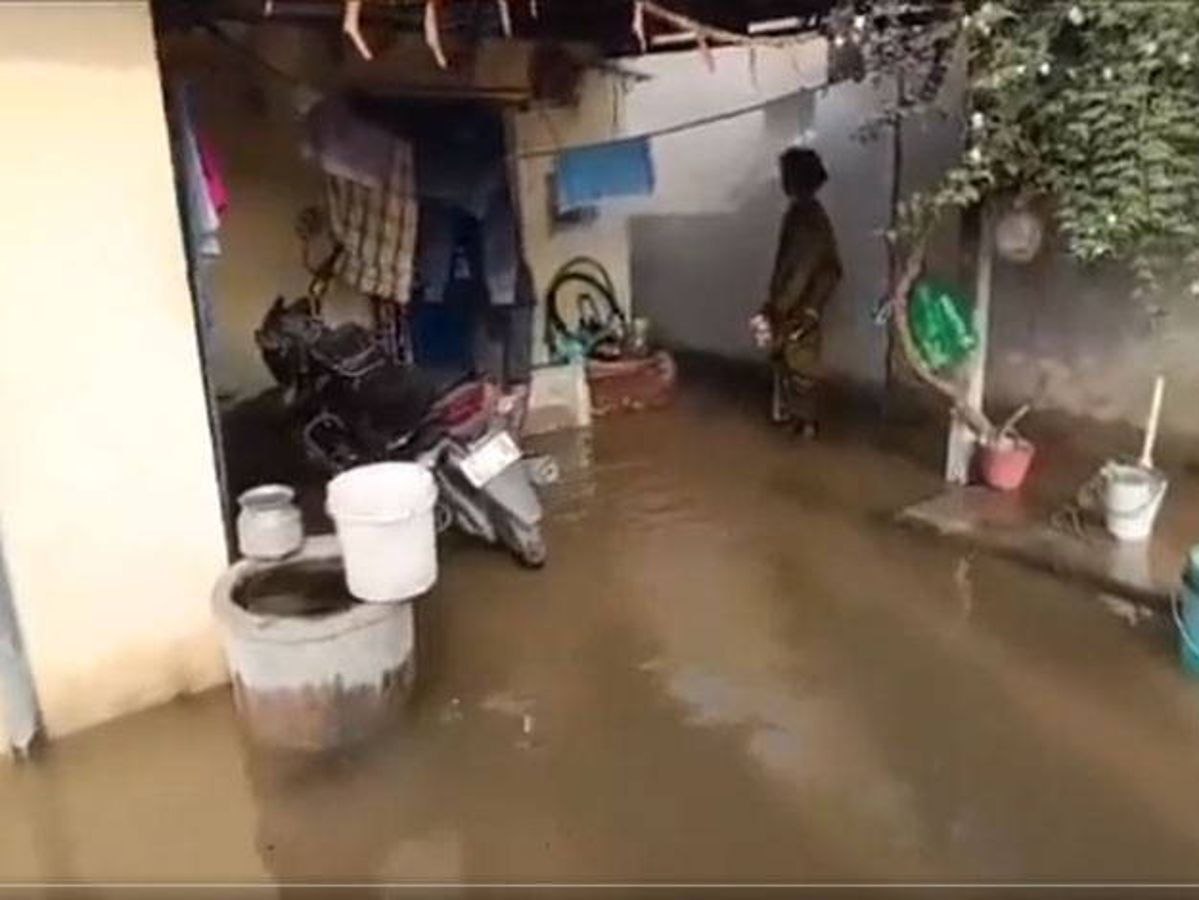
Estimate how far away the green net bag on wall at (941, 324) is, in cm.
484.8
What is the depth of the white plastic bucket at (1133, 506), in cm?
440.2
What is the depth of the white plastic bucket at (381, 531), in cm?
322.9
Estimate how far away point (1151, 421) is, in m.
4.553
